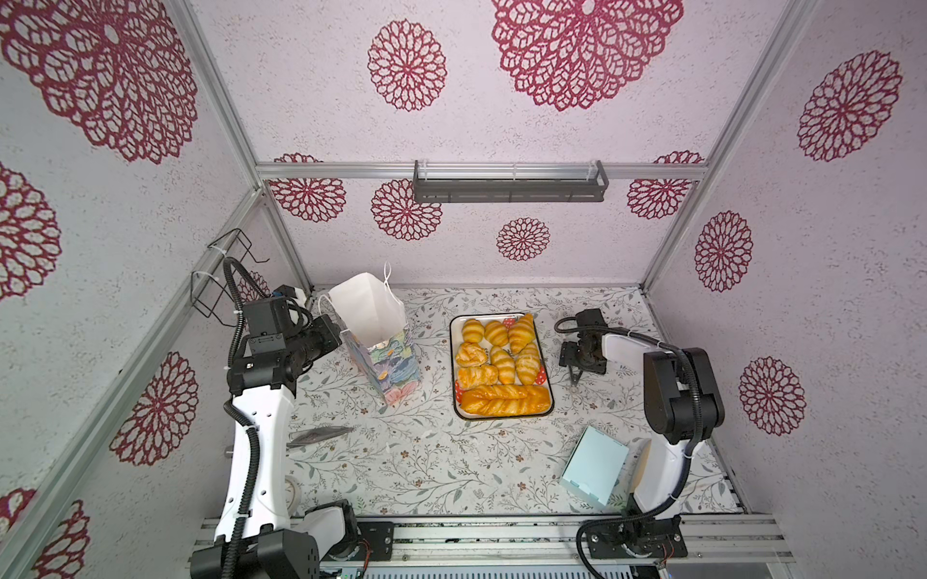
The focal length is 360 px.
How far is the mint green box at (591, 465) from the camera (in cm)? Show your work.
Edge pixels: (577, 495), (605, 435)
Physical size ≈ 16.0 cm
Size in pixels = sqrt((605 - 577)^2 + (495 - 435)^2) = 66 px
Depth = focal length * physical size / size in pixels = 360 * 16.0 / 66 = 87.3 cm
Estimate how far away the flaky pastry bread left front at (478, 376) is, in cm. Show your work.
Edge pixels: (456, 379), (499, 372)
Physical size ≈ 11.6 cm
Size in pixels = sqrt((499 - 456)^2 + (379 - 372)^2) = 44 px
Depth = focal length * physical size / size in pixels = 360 * 11.6 / 44 = 94.9 cm
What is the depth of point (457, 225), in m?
1.105
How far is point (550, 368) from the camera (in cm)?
103.8
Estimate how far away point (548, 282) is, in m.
1.284
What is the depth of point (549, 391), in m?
0.969
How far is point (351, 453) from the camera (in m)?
0.881
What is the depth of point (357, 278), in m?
0.900
